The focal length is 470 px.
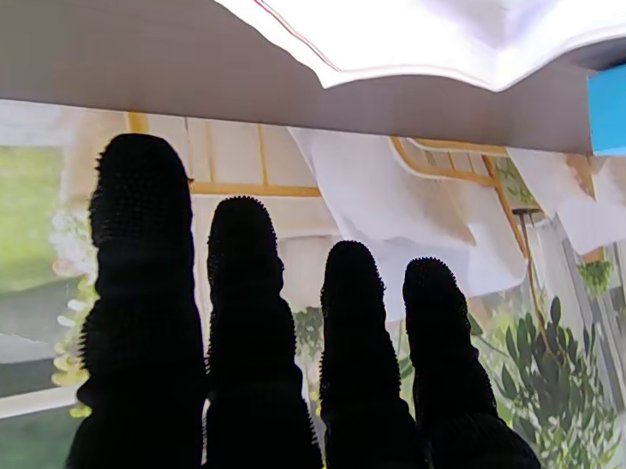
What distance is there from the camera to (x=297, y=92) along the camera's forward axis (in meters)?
0.351

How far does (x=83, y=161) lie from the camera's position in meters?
0.385

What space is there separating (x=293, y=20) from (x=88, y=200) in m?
0.250

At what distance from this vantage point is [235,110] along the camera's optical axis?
1.331ft

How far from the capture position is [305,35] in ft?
0.751

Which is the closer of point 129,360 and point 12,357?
point 129,360

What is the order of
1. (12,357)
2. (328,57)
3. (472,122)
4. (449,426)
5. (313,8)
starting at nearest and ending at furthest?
(449,426) → (313,8) → (328,57) → (12,357) → (472,122)

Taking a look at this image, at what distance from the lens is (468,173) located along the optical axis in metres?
0.650

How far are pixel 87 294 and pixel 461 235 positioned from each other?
436 millimetres

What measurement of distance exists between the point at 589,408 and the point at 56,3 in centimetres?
82.3

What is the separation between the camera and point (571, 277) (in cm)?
77.3

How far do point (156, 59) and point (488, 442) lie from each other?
0.258 metres

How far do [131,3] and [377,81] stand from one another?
0.181 m

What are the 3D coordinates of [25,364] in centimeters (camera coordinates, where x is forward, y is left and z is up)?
(34.5, 19.9, -8.9)

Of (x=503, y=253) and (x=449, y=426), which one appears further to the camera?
(x=503, y=253)

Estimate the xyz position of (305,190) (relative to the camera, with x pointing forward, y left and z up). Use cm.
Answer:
(48.5, 0.7, 4.7)

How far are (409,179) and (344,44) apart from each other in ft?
1.139

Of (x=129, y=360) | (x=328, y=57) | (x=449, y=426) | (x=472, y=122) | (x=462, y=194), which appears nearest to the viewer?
(x=129, y=360)

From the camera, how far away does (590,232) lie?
851mm

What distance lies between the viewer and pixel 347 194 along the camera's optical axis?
0.512m

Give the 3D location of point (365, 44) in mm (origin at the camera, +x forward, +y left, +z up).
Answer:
(241, -28, 102)

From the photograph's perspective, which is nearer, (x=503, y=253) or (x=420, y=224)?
(x=420, y=224)

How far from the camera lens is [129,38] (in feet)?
0.788
